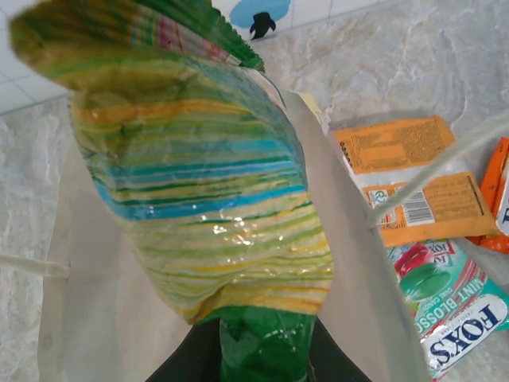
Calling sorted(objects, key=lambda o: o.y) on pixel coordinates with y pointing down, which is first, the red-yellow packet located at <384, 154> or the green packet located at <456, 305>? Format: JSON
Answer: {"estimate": "the red-yellow packet"}
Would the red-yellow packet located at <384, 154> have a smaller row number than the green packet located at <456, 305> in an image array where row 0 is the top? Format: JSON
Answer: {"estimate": "yes"}
